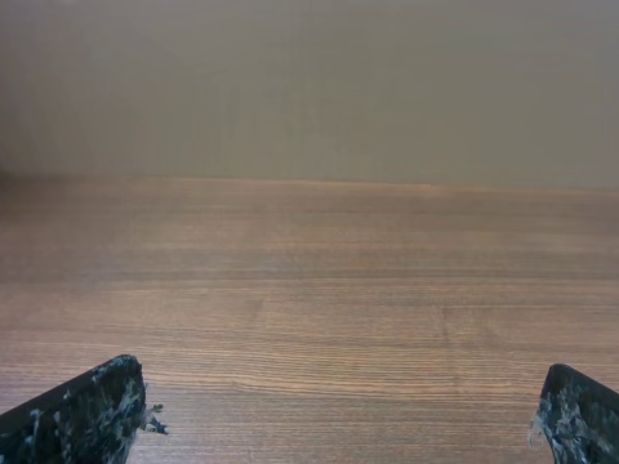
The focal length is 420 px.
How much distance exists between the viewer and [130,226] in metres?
0.523

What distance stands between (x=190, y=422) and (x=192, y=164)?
440mm

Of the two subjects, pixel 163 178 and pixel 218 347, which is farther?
pixel 163 178

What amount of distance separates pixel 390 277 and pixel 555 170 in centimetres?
35.0

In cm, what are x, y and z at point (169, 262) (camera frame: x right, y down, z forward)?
(-14.5, 3.2, 45.3)

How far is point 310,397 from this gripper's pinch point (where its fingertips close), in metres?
0.217

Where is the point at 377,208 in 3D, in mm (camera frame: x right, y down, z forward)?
(90, -31, 547)

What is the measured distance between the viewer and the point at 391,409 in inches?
11.19

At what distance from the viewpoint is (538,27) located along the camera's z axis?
19.42 inches

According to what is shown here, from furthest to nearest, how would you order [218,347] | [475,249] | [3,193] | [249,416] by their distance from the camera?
[3,193] > [475,249] > [218,347] > [249,416]

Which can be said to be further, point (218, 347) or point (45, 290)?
point (45, 290)

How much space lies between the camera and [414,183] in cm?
61.5

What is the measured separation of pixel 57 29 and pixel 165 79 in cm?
14.5

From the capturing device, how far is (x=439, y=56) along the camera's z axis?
1.728 ft

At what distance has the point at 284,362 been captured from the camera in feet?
1.068

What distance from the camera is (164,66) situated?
582 mm

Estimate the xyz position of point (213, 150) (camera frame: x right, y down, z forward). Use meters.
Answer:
(-0.139, -0.120, 0.632)

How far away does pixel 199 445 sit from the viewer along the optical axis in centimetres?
27.0

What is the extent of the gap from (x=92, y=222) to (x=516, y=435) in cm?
50.6

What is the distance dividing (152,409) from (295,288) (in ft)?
0.527

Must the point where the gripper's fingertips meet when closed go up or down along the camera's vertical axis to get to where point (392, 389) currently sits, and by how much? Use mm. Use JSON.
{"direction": "down", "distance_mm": 80}

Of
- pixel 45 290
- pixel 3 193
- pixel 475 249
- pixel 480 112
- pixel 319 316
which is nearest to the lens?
pixel 319 316

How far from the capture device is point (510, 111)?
0.547 m

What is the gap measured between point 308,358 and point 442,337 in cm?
11.3

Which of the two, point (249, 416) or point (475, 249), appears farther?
point (475, 249)

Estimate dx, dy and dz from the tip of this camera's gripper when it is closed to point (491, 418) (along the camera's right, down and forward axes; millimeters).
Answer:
(116, 93, 177)

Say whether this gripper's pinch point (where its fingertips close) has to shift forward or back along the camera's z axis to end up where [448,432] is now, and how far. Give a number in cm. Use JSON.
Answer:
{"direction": "forward", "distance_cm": 17.1}
